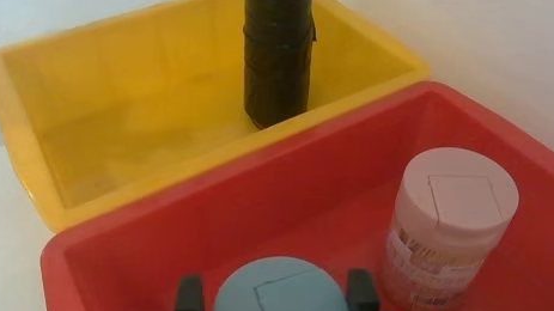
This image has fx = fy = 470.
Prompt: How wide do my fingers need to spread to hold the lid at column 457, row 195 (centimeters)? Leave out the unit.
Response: 4.8

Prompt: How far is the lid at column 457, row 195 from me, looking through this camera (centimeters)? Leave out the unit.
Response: 20.2

